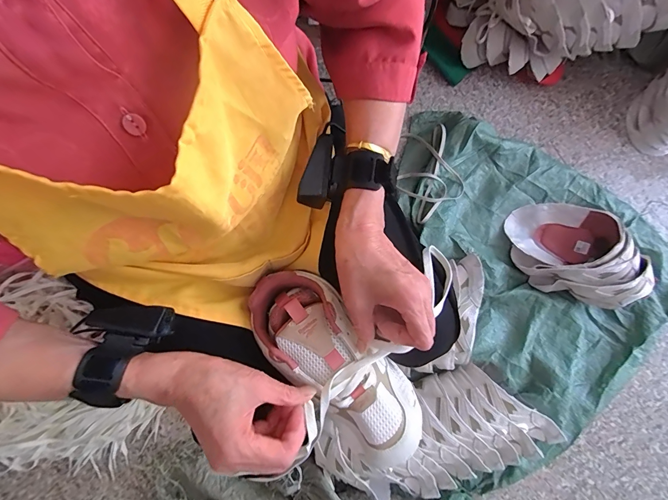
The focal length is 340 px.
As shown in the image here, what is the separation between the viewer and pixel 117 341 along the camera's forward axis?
30.6 cm

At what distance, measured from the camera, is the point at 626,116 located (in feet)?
2.548

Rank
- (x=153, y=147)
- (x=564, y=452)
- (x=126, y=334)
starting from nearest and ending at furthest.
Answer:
(x=153, y=147), (x=126, y=334), (x=564, y=452)

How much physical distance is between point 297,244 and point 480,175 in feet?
1.861

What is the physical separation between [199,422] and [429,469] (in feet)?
1.602

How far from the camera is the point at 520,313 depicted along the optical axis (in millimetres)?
708

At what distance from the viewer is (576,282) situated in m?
0.649

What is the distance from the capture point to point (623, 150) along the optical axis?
30.28 inches

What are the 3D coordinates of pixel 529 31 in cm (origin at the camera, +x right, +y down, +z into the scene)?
(39.3, -43.7, 67.6)

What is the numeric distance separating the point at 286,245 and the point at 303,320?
0.267 feet

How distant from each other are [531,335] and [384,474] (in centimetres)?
41.0

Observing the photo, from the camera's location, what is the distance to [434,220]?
28.70 inches

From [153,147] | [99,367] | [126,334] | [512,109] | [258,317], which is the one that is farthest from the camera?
[512,109]

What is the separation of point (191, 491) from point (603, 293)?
0.899 metres

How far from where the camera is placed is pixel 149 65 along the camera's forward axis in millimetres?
195

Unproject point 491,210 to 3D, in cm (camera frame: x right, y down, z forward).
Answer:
(35.8, -8.8, 75.3)

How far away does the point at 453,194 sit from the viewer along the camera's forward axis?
74.9cm

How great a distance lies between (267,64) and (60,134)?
0.126 meters

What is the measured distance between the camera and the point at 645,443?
0.654m

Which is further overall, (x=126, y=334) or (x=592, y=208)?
(x=592, y=208)

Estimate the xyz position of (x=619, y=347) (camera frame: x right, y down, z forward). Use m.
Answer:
(0.600, 0.205, 0.680)

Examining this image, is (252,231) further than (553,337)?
No
